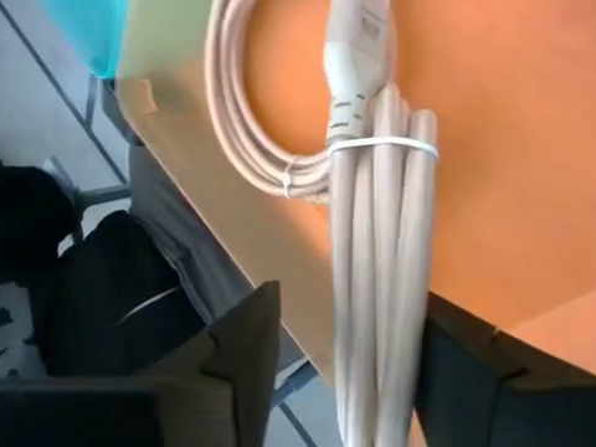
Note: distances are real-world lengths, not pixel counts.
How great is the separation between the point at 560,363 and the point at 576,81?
129 millimetres

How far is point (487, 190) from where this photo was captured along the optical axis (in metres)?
0.183

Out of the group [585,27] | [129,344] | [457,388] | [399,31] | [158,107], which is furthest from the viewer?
[129,344]

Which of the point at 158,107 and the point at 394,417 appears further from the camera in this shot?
the point at 158,107

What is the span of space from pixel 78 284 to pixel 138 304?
120mm

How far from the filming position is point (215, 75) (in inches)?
8.70

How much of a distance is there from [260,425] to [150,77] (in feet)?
0.735

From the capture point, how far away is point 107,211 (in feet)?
2.855

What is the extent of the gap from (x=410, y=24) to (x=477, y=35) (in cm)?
3.0

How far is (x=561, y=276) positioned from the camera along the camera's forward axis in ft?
0.577

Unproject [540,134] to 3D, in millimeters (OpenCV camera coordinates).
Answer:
(98, -36, 161)

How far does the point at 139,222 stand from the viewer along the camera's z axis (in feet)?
2.449

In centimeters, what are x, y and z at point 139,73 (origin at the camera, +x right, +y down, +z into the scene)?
(-9.4, -8.9, 23.6)

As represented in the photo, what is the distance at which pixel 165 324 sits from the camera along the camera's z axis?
0.676 m

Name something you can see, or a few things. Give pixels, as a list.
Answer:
- bundled white USB cable [374,248]

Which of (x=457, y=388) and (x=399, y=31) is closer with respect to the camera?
(x=457, y=388)

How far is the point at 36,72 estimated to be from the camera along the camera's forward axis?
2.187 meters

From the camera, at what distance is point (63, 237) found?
78.3 cm
